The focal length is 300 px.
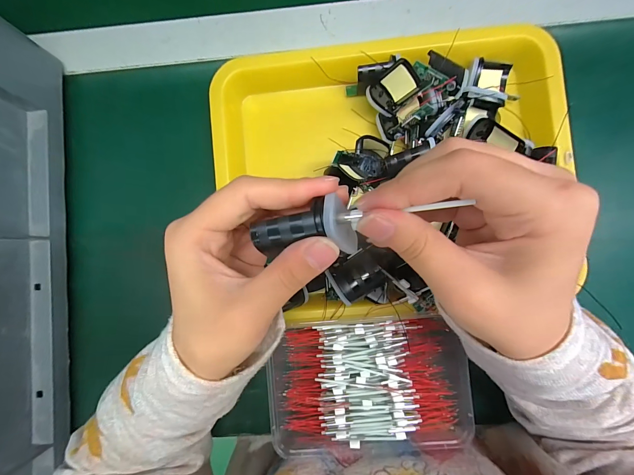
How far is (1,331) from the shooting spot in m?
0.257

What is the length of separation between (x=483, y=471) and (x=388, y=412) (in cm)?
7.3

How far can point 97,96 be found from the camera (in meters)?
0.325

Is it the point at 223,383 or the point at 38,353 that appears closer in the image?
the point at 223,383

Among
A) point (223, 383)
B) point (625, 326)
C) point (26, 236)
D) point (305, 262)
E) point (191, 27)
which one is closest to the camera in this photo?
point (305, 262)

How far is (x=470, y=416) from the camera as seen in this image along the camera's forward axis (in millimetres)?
244

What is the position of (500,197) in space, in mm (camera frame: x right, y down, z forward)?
(62, -13, 100)

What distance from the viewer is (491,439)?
0.289 meters

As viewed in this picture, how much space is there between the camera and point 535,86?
0.943ft

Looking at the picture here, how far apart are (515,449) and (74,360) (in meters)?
0.426

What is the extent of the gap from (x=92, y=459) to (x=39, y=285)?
17.7 cm

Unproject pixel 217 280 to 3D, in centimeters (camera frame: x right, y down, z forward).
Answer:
(-4.6, 2.0, 13.7)

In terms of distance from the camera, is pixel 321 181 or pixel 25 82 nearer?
pixel 321 181

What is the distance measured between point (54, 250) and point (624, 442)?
48.1cm

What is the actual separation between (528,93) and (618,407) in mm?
272

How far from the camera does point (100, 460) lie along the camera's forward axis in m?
0.209

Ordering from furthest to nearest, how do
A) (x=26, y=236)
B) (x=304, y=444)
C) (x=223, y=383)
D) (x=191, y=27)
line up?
(x=191, y=27)
(x=26, y=236)
(x=304, y=444)
(x=223, y=383)

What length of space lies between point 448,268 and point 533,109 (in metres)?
0.276

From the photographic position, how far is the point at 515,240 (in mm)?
108

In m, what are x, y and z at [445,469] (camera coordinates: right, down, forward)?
(0.092, 0.166, 0.213)

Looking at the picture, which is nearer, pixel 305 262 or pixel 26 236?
pixel 305 262

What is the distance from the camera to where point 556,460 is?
20.4 centimetres

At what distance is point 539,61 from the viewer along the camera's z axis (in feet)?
0.918
